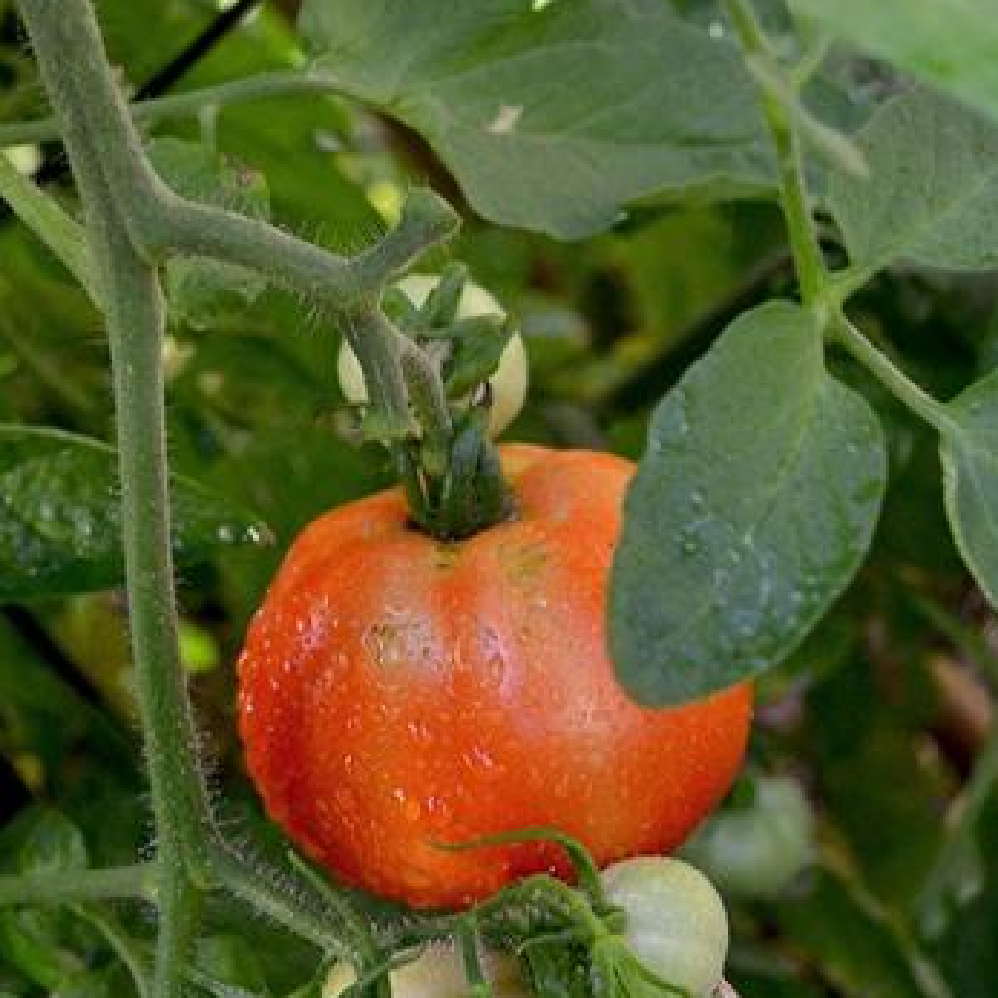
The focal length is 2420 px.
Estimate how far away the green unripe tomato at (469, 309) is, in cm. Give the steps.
Opposite edges: (336, 357), (528, 357)
Real size: about 4.2 cm
Size in pixels = 528 - 336 = 192 px
Distance from the camera = focal length * real size / size in pixels = 2420 * 4.2 / 192 = 52.9 cm
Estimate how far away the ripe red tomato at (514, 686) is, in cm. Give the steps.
Opposite edges: (238, 689), (750, 689)
Real size: about 9.8 cm
Size in pixels = 750 - 238 = 512 px
Distance from the camera = focal length * real size / size in pixels = 2420 * 9.8 / 512 = 46.3 cm
